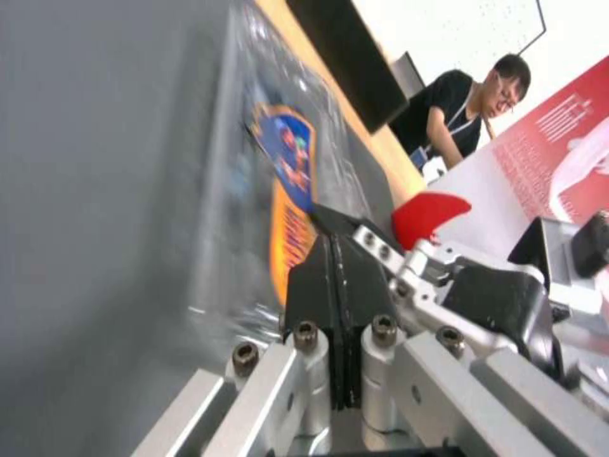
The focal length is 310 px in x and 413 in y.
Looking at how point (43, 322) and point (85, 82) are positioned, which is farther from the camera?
point (85, 82)

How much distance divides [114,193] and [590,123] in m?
0.396

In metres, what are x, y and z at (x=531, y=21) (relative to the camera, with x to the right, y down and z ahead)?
(1.702, -1.189, 2.288)

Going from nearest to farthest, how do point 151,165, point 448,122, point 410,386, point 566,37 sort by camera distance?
point 410,386 → point 151,165 → point 448,122 → point 566,37

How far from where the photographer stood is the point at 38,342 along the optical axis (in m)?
0.098

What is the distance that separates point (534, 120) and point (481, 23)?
2531mm

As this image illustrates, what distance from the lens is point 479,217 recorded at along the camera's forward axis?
1.100 ft

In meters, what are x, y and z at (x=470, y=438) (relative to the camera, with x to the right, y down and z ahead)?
(0.033, 0.030, 0.060)

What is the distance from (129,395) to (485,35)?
293.6 centimetres

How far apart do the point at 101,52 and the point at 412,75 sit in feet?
9.607

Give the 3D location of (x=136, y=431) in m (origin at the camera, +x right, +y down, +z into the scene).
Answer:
(-0.060, 0.053, 0.108)

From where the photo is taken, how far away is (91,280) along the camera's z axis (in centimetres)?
11.6

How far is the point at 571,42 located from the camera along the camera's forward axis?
2.311 meters

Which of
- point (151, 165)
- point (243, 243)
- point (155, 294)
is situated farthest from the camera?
point (243, 243)

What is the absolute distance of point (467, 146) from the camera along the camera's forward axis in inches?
66.88

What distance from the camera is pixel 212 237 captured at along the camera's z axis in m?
0.171

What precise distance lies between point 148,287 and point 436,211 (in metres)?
0.339

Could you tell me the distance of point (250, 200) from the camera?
20.9 cm

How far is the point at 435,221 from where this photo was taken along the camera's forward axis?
37.4 centimetres

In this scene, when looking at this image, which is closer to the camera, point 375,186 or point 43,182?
point 43,182

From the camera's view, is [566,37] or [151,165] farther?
[566,37]

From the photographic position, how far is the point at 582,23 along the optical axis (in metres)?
2.257

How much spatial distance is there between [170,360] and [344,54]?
18.39 inches
